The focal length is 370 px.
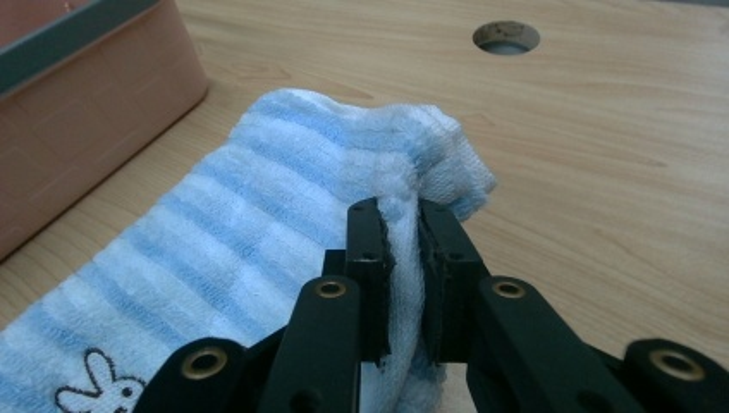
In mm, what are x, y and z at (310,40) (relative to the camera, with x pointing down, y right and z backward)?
(-141, -44, -313)

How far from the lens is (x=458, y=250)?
0.080 m

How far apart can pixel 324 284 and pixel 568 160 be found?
0.184 m

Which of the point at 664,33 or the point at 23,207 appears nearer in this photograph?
the point at 23,207

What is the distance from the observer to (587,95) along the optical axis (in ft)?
0.770

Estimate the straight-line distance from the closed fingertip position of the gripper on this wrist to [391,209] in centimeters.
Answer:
1.9

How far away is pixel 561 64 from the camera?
25.6cm

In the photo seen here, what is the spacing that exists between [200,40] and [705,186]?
0.381 meters

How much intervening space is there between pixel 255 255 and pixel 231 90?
21.0 cm

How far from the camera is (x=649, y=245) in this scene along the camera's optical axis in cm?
17.0

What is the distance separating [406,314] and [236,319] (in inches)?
1.88

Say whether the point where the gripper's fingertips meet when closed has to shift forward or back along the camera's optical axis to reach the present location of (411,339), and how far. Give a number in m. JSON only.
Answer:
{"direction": "back", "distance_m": 0.031}

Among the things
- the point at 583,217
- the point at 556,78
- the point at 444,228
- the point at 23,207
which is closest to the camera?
the point at 444,228

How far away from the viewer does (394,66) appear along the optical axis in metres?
0.277

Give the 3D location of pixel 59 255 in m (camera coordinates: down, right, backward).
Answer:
(0.027, -0.170, -0.207)

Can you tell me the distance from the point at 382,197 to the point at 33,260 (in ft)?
0.723

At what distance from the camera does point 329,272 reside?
0.270ft

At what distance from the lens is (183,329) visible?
0.102 metres

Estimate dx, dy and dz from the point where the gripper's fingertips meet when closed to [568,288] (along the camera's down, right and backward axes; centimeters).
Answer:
(2.7, 8.1, -5.1)

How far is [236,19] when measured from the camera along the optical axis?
13.85 inches

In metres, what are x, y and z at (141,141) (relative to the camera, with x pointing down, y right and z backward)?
(-0.044, -0.147, -0.247)

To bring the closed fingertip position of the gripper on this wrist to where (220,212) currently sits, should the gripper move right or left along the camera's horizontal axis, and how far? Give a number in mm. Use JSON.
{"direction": "left", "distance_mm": 58}

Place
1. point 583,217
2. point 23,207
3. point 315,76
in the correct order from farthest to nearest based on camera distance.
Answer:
point 315,76, point 23,207, point 583,217

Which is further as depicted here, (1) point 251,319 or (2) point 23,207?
(2) point 23,207

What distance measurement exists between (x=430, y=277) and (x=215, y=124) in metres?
0.225

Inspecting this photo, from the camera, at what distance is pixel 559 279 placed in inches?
6.52

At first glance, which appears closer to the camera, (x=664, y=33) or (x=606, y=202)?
(x=606, y=202)
